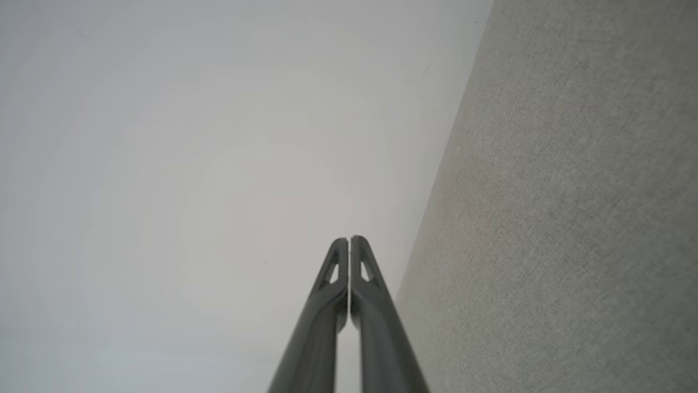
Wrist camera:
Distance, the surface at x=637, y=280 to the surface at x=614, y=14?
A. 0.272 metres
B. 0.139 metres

B

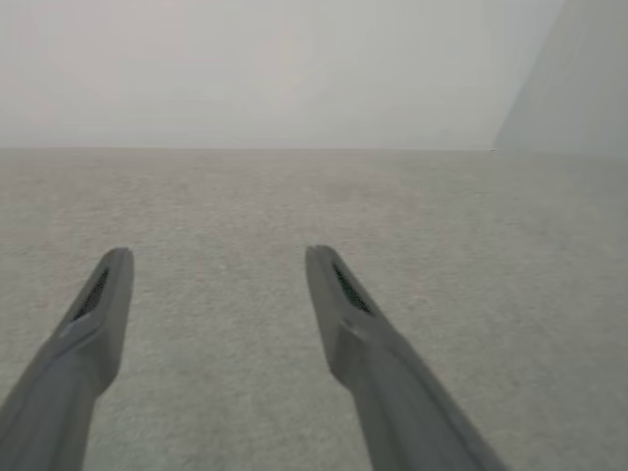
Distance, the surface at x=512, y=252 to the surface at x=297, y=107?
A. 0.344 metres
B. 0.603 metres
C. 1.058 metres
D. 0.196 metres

A

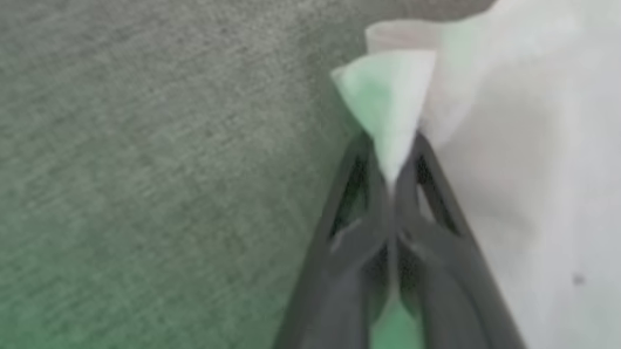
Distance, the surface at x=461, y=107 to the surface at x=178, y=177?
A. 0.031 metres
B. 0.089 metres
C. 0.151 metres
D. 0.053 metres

D

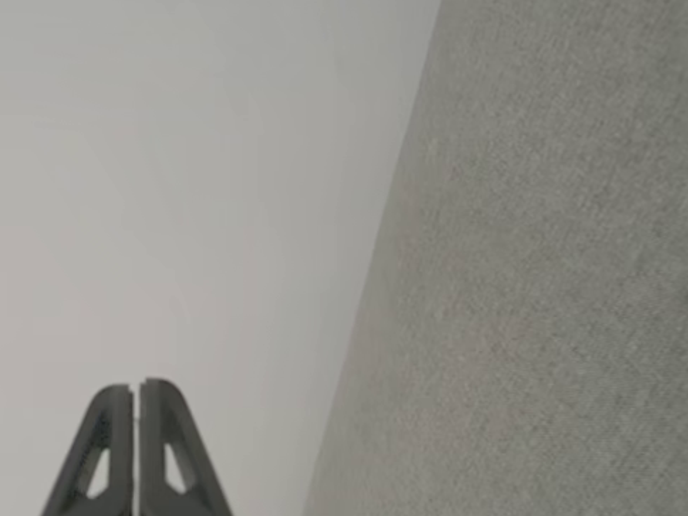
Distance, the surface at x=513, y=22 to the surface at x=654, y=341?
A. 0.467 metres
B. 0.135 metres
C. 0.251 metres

B

